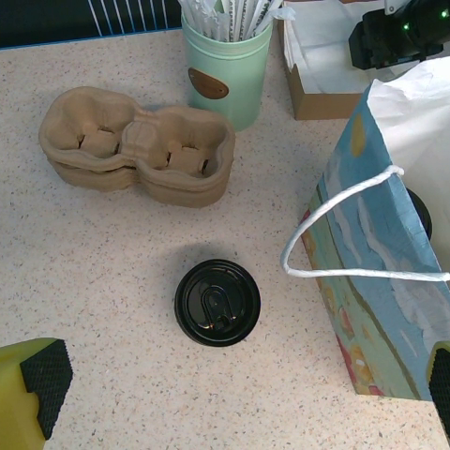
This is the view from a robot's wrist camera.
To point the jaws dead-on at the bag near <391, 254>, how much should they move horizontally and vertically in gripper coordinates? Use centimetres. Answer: right 9.3 / down 5.0
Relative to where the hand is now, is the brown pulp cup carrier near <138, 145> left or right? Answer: left
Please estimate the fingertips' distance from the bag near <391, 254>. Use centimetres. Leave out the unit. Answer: 17.0
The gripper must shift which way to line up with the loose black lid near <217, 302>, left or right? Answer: left
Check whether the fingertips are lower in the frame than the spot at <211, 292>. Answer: yes
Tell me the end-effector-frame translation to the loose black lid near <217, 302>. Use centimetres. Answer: left 3.1 / down 18.0 / forward 24.4
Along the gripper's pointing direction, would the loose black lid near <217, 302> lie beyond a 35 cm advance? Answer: no
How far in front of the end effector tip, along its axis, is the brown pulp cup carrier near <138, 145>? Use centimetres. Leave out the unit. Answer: 33.3
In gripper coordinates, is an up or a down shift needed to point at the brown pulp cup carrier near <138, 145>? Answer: down
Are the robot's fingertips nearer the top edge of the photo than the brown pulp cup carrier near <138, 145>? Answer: no
